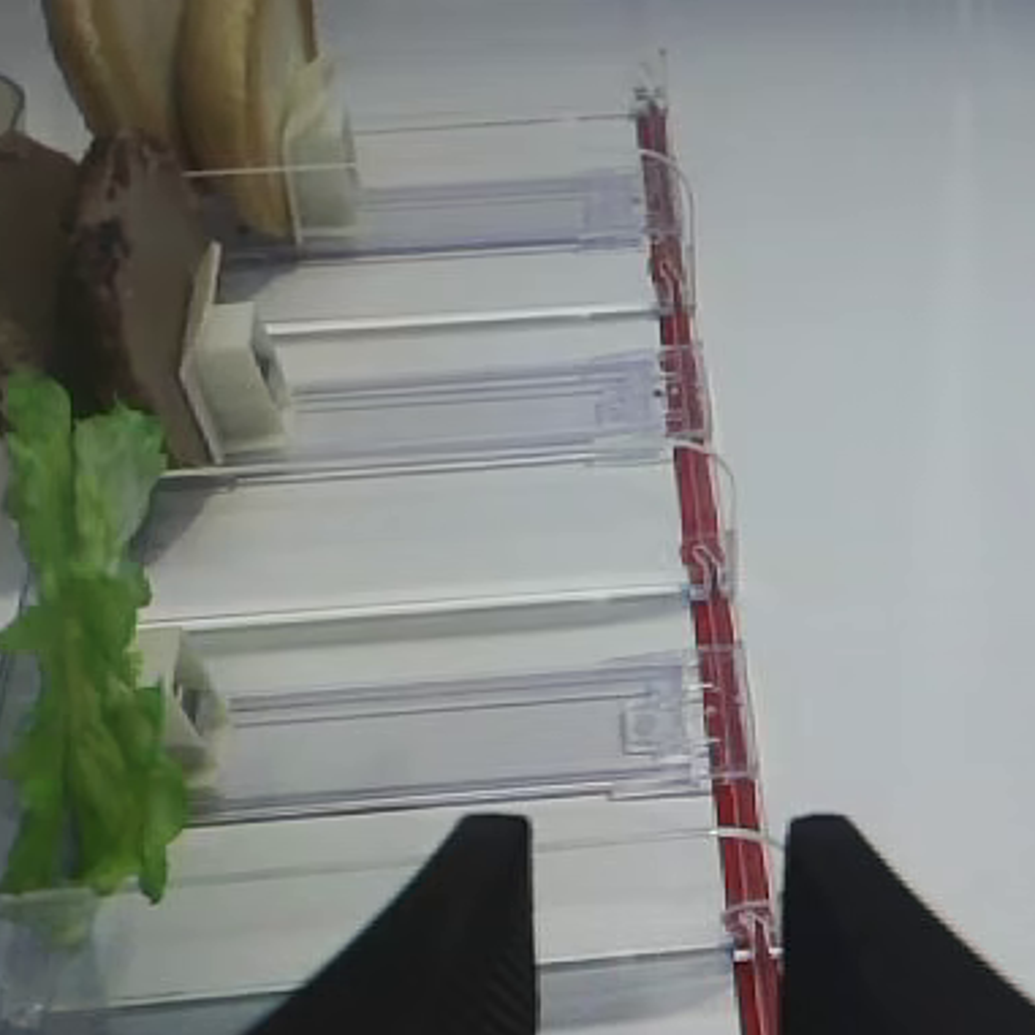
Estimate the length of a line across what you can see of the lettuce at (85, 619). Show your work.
Actual size ≈ 8.8 cm
Edges: (79, 423), (95, 889)
Size in pixels = √((95 - 79)² + (889 - 423)²) = 466 px
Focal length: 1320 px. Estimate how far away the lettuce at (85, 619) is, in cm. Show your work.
Distance = focal length · actual size / size in pixels = 1320 · 8.8 / 466 = 24.9 cm
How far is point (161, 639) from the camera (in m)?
0.302
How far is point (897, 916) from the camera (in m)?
0.096
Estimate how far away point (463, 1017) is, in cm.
8.8
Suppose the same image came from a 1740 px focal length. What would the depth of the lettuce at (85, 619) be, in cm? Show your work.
Distance = focal length · actual size / size in pixels = 1740 · 8.8 / 466 = 32.9 cm
